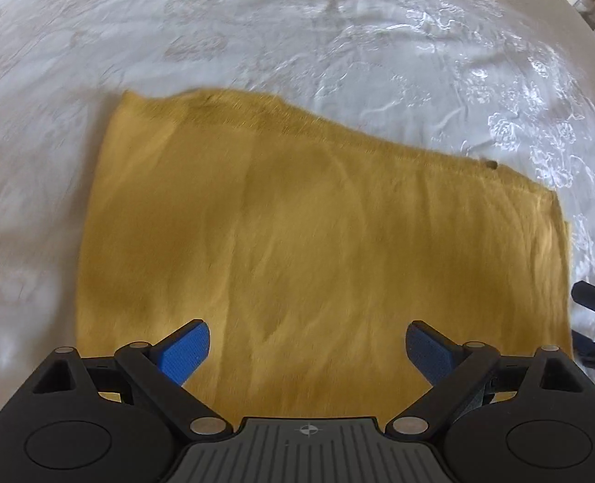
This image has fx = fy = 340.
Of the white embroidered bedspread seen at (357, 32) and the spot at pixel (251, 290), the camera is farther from the white embroidered bedspread seen at (357, 32).
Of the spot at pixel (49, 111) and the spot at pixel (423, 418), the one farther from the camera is the spot at pixel (49, 111).
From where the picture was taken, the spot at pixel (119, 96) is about 23 centimetres away.
